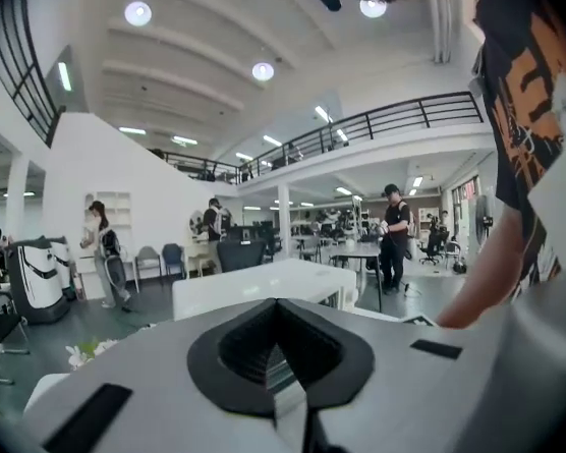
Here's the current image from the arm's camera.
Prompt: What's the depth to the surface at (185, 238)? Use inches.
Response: 117

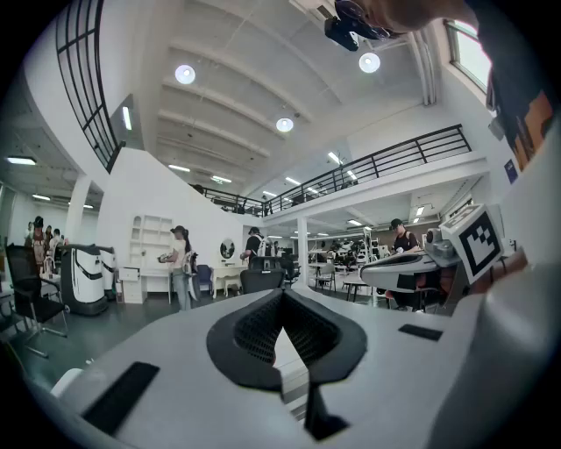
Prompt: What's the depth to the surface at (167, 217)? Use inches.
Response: 95

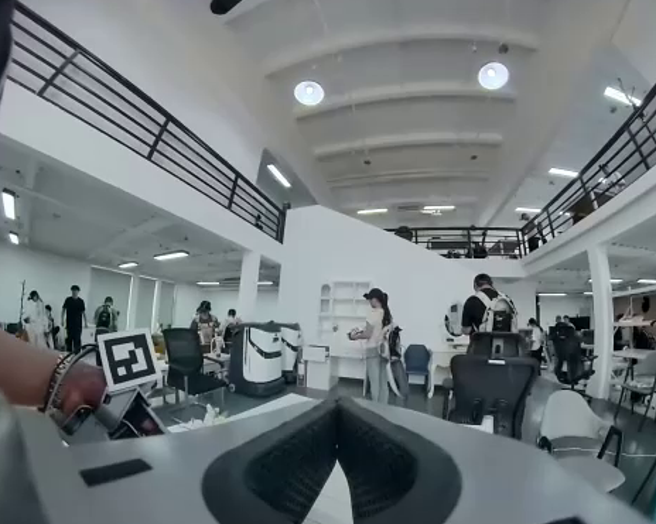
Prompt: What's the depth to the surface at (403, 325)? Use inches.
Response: 124

